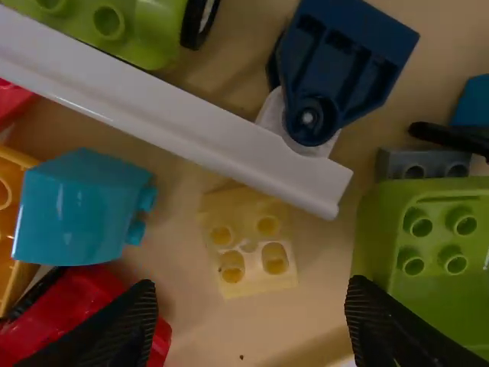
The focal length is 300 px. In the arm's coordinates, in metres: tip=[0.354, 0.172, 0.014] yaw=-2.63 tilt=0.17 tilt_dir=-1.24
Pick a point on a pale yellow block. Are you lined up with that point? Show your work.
Pale yellow block: at (248, 240)
Spot straight below the gripper: (250, 256)
Offset right in the picture ≈ -0.001 m
Offset up in the picture ≈ 0.006 m
Picture right, in the arm's axes = (cos(yaw), sin(yaw)) = (cos(-2.63), sin(-2.63)) = (-0.872, -0.490)
Picture up, in the arm's axes = (-sin(yaw), cos(yaw)) = (0.490, -0.872)
Move = offset right × picture right + offset up × picture up = -0.001 × (-0.872, -0.490) + 0.006 × (0.490, -0.872) = (0.004, -0.005) m
Target = tip + move = (0.354, 0.172) + (0.004, -0.005) = (0.358, 0.167) m
Length of the move = √(0.004² + (-0.005)²) = 0.006 m
Lined up (within 0.02 m)? 0.006 < 0.02, so yes
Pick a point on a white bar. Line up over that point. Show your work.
White bar: at (175, 138)
Spot straight below the gripper: (250, 256)
Offset right in the picture ≈ -0.020 m
Offset up in the picture ≈ 0.050 m
Picture right, in the arm's axes = (cos(yaw), sin(yaw)) = (cos(-2.63), sin(-2.63)) = (-0.872, -0.490)
Picture up, in the arm's axes = (-sin(yaw), cos(yaw)) = (0.490, -0.872)
Move = offset right × picture right + offset up × picture up = -0.020 × (-0.872, -0.490) + 0.050 × (0.490, -0.872) = (0.042, -0.034) m
Target = tip + move = (0.354, 0.172) + (0.042, -0.034) = (0.396, 0.138) m
Length of the move = √(0.042² + (-0.034)²) = 0.054 m
Already lined up (within 0.02 m)? 0.054 ≥ 0.02, so no
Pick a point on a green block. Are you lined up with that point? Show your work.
Green block: at (436, 251)
Spot straight below the gripper: (250, 256)
Offset right in the picture ≈ 0.055 m
Offset up in the picture ≈ 0.015 m
Picture right, in the arm's axes = (cos(yaw), sin(yaw)) = (cos(-2.63), sin(-2.63)) = (-0.872, -0.490)
Picture up, in the arm's axes = (-sin(yaw), cos(yaw)) = (0.490, -0.872)
Move = offset right × picture right + offset up × picture up = 0.055 × (-0.872, -0.490) + 0.015 × (0.490, -0.872) = (-0.041, -0.040) m
Target = tip + move = (0.354, 0.172) + (-0.041, -0.040) = (0.313, 0.132) m
Length of the move = √((-0.041)² + (-0.040)²) = 0.057 m
Lined up (within 0.02 m)? 0.057 ≥ 0.02, so no
